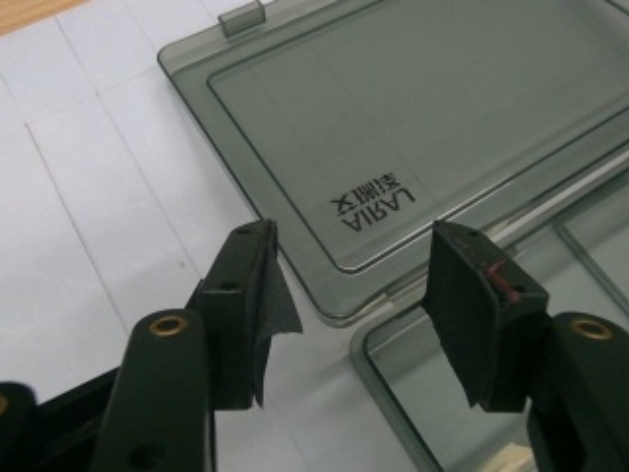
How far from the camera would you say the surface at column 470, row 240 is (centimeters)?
About 9.1 centimeters
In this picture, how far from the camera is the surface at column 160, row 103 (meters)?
About 0.178 meters
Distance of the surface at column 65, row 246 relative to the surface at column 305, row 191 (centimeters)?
About 9.1 centimeters
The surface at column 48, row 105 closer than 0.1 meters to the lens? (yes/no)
No
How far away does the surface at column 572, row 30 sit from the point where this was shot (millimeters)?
About 203 millimeters
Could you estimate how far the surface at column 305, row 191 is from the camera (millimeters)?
About 167 millimeters
